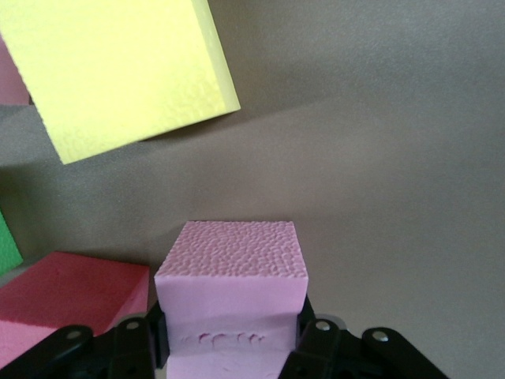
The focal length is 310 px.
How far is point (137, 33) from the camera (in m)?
0.091
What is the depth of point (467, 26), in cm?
14.4
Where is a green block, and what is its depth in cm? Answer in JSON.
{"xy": [11, 258], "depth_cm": 17.8}
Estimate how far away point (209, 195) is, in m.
0.170
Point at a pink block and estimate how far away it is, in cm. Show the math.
Location: (232, 279)
Edge pixels: (159, 300), (304, 297)
Span in the image = sqrt((304 - 159)^2 + (300 - 297)^2) = 145 px
Actual span: about 5.9 cm
Depth = focal length * actual span / span in the image = 310 * 5.9 / 145 = 12.6 cm
